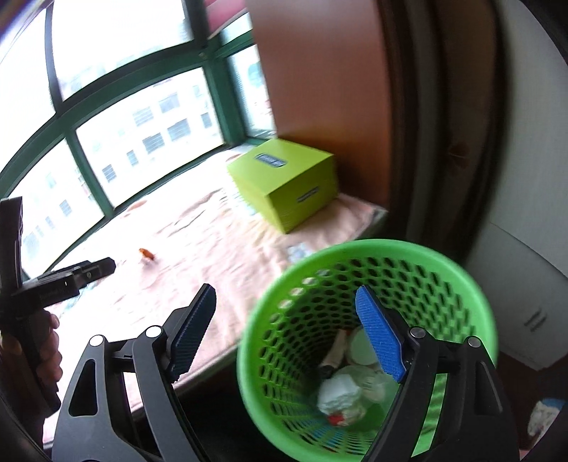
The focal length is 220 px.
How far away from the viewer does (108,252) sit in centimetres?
48.3

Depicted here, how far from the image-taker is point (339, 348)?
291mm

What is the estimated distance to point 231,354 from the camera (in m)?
0.235

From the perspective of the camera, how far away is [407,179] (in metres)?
0.340

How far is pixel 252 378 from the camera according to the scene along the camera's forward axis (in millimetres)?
171

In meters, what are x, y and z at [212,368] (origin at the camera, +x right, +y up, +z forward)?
(-0.092, -0.172, 0.223)

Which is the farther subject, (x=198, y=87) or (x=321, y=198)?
(x=198, y=87)

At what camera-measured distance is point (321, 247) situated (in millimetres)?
335

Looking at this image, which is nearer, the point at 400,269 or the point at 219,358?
the point at 219,358

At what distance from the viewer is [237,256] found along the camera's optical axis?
14.23 inches

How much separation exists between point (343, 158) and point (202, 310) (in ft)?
1.193

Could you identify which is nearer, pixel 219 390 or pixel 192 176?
pixel 219 390

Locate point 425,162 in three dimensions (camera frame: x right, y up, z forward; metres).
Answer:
(0.316, 0.152, 0.404)

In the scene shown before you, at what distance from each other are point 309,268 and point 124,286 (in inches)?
15.42

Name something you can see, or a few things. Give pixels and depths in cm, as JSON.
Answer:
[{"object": "bin", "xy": [296, 355], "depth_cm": 28.7}]

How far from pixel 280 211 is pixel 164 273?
0.253 metres

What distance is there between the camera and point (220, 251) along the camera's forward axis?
0.381 meters

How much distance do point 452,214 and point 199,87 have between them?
1041 millimetres
